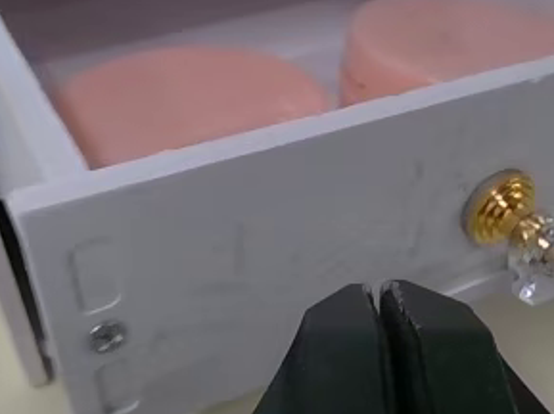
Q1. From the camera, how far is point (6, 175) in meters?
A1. 0.139

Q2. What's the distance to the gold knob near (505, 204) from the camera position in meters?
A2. 0.125

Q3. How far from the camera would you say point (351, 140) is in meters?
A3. 0.107

